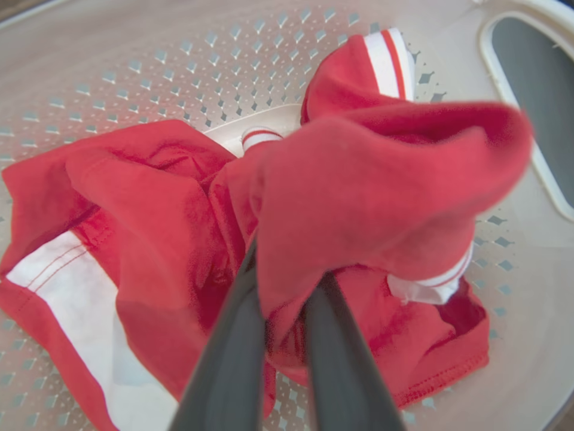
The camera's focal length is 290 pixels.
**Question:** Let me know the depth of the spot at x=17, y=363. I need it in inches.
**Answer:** 6.1 inches

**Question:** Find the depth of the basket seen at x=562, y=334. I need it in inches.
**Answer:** 5.0 inches

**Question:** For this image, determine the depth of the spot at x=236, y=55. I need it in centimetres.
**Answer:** 15.7 centimetres

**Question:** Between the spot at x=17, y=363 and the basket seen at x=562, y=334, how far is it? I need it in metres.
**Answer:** 0.275 metres

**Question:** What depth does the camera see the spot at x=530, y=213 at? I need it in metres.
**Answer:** 0.140 metres

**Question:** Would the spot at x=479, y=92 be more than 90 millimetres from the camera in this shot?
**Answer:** Yes

